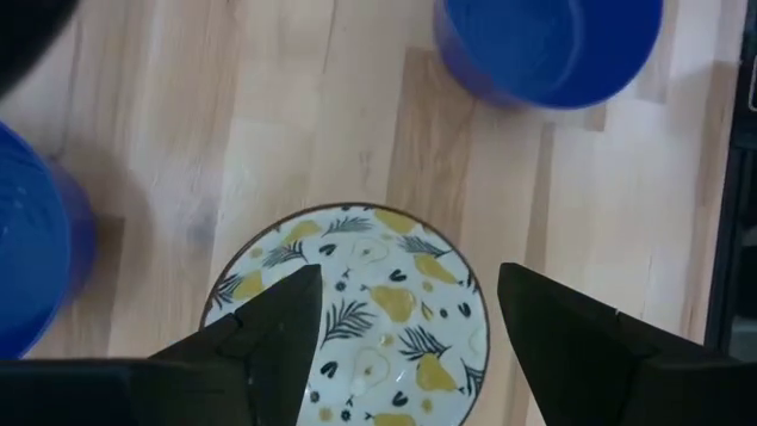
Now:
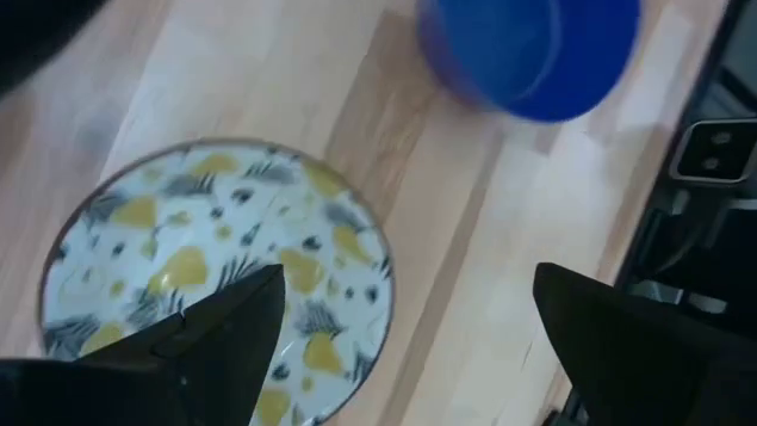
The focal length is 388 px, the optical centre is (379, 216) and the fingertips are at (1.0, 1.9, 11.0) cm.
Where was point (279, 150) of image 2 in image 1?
[351, 207]
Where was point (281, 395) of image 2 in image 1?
[406, 419]
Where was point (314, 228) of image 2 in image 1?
[396, 262]
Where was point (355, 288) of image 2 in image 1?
[448, 307]
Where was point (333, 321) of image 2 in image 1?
[435, 342]
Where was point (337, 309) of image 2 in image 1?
[436, 330]
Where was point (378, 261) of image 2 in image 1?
[463, 279]
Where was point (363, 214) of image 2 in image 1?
[438, 241]
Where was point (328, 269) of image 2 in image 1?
[418, 295]
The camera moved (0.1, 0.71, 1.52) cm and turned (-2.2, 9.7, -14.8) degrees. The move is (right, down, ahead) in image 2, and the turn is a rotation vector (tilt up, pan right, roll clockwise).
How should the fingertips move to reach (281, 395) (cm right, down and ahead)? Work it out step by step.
Same point in image 1: (406, 419)
Lens distortion: small
With the camera's turn undone = (406, 419) rotated by (2.2, -9.7, 14.8) degrees = (290, 395)
Shift in x = 290 − 281 = 9 px, too small to triangulate
Estimated depth ≈ 16.4 cm
Right of the camera = (x − centre x) × depth ÷ focal length = (281 − 379) × 16.4 ÷ 388 = -4.1 cm
Down from the camera = (y − centre y) × depth ÷ focal length = (395 − 216) × 16.4 ÷ 388 = 7.6 cm
From the fingertips = (right, down, depth) − fingertips = (-4.1, 7.6, 16.4) − (1.0, 1.9, 11.0) = (-5.1, 5.7, 5.4) cm
Between the fingers? no
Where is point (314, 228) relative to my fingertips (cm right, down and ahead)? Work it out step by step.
Same point in image 1: (396, 262)
Lens distortion: small
With the camera's turn undone = (396, 262) rotated by (2.2, -9.7, 14.8) degrees = (320, 242)
Shift in y = 242 − 228 = 14 px
Pixels from centre = 242 − 216 = 26 px
Depth = (focal length × move down − pixels from centre × move ahead) ÷ shift = (388 × 0.71 − 26 × 1.52) ÷ 14 = (275.48 − 39.52) ÷ 14 = 235.96 ÷ 14 = 16.9 cm
Right of the camera = (x − centre x) × depth ÷ focal length = (314 − 379) × 16.9 ÷ 388 = -2.8 cm
Down from the camera = (y − centre y) × depth ÷ focal length = (228 − 216) × 16.9 ÷ 388 = 0.5 cm
From the fingertips = (right, down, depth) − fingertips = (-2.8, 0.5, 16.9) − (1.0, 1.9, 11.0) = (-3.8, -1.4, 5.9) cm
Between the fingers? no
